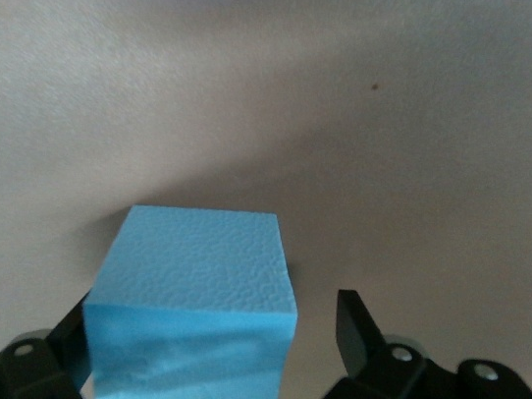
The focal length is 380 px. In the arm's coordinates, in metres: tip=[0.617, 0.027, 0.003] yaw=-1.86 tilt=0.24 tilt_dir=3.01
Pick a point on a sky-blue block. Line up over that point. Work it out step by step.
Sky-blue block: pixel (190, 306)
Spot straight below the gripper: (225, 304)
Error right in the picture ≈ -0.007 m
Error up in the picture ≈ 0.042 m
Picture right, in the arm's axes = (cos(yaw), sin(yaw)) = (cos(-1.86), sin(-1.86)) = (-0.285, -0.958)
Picture up, in the arm's axes = (-sin(yaw), cos(yaw)) = (0.958, -0.285)
Move = error right × picture right + error up × picture up = -0.007 × (-0.285, -0.958) + 0.042 × (0.958, -0.285) = (0.042, -0.005) m
Goal = tip + move = (0.617, 0.027) + (0.042, -0.005) = (0.659, 0.022) m
Distance to move = √(0.042² + (-0.005)²) = 0.042 m
Lined up already (within 0.02 m)? 0.042 ≥ 0.02, so no
